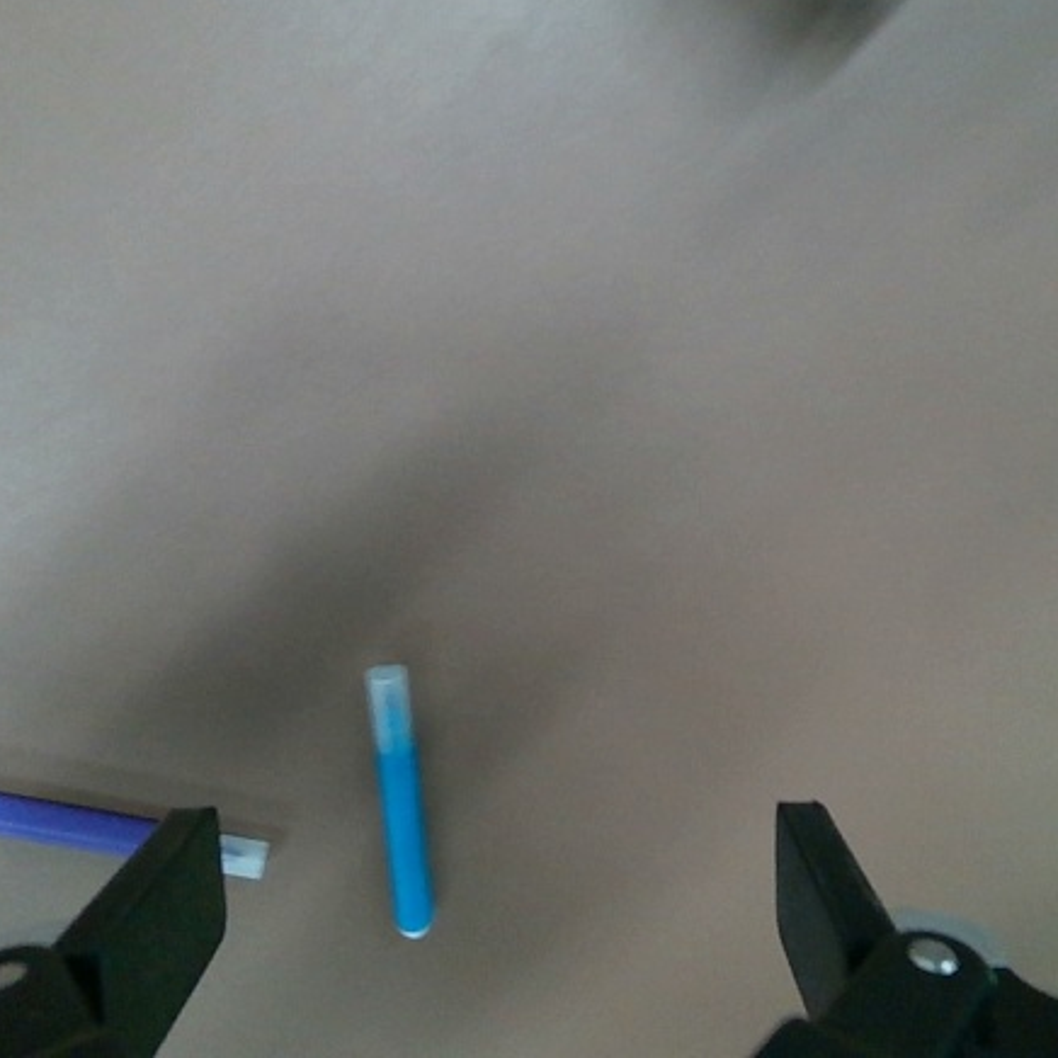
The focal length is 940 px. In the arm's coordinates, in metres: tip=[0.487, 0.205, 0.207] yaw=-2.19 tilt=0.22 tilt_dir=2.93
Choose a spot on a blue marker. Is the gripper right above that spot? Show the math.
Blue marker: pixel (387, 680)
Going straight down, the gripper lands at: (479, 465)
Gap right in the image ≈ -0.041 m
Gap up in the image ≈ -0.089 m
Image right, in the arm's axes = (cos(yaw), sin(yaw)) = (cos(-2.19), sin(-2.19)) = (-0.580, -0.814)
Image up, in the arm's axes = (-sin(yaw), cos(yaw)) = (0.814, -0.580)
Move = gap right × image right + gap up × image up = -0.041 × (-0.580, -0.814) + (-0.089) × (0.814, -0.580) = (-0.049, 0.085) m
Goal = tip + move = (0.487, 0.205) + (-0.049, 0.085) = (0.438, 0.290) m
Distance to move = √((-0.049)² + 0.085²) = 0.098 m
Lined up (within 0.02 m)? 0.098 ≥ 0.02, so no
